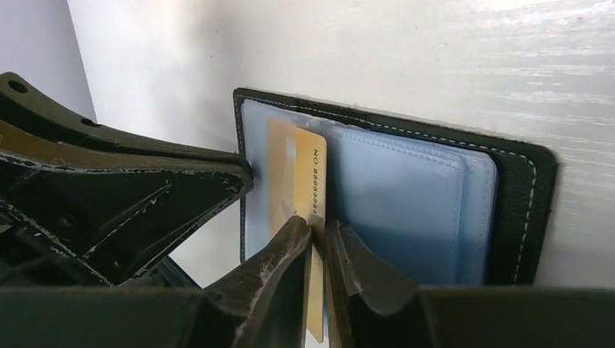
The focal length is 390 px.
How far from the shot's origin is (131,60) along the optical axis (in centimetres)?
36.2

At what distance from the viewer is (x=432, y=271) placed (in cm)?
12.1

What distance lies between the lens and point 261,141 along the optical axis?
19.2cm

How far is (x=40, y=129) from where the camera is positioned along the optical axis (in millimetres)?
178

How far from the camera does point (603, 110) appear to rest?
0.260 feet

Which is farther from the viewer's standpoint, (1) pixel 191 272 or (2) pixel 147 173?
(1) pixel 191 272

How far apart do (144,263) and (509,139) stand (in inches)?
6.54

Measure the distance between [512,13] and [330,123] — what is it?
0.07 m

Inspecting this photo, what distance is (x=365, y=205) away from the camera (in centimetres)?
13.9

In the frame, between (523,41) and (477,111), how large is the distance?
2.0cm

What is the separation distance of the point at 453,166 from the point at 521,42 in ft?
0.12

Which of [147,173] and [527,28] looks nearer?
[527,28]

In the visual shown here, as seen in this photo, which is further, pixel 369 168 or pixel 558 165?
pixel 369 168

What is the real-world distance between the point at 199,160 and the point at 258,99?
0.134 feet

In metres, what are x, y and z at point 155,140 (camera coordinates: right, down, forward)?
(-0.076, -0.017, 0.196)

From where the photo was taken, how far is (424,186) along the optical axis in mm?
117

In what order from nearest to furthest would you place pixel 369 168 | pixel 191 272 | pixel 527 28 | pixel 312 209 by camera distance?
pixel 527 28, pixel 369 168, pixel 312 209, pixel 191 272

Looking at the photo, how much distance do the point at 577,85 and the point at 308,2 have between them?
99 mm

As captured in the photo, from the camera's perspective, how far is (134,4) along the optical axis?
1.034 feet

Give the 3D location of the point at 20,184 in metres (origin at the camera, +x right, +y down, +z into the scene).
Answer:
(-0.115, 0.004, 0.160)

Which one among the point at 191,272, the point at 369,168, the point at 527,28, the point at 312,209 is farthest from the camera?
the point at 191,272

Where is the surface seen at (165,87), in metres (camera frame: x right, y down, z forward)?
(-0.109, -0.067, 0.304)

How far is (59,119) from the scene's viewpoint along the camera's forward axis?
184 mm
